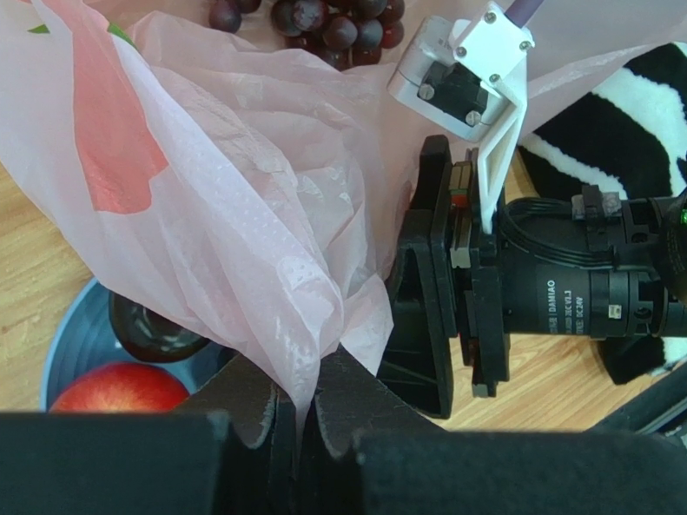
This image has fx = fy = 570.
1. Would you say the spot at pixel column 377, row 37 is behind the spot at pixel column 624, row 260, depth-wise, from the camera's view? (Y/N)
Y.
